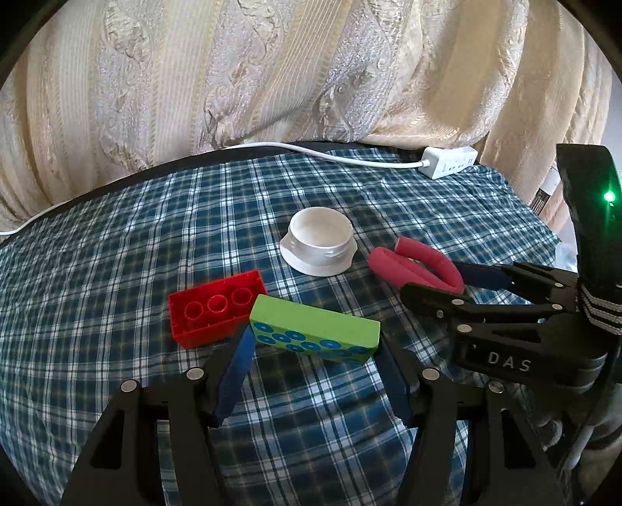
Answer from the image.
As far as I can tell, the roller seen at column 411, row 265 is 17 cm from the camera.
The range offset of the white screw lid seen at column 319, row 249 beyond the red brick seen at column 216, row 307 is 3 cm.
Measured in 3D, the distance from the white screw lid seen at column 319, row 249 to the spot at pixel column 383, row 456 is 14 cm.
The range from the camera to the spot at pixel column 418, row 115 is 32 cm.
Seen from the camera, the spot at pixel column 307, row 277 lies at a depth of 18 cm.
